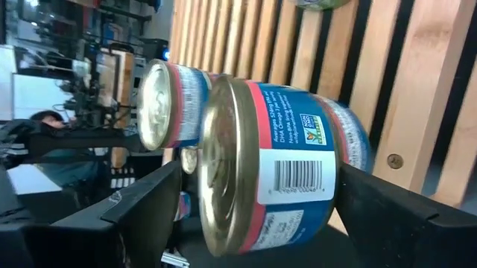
Prompt: Can you tell me the distance from the gripper's fingers to the tin at pixel column 269, row 159 (inches)?
Response: 0.8 inches

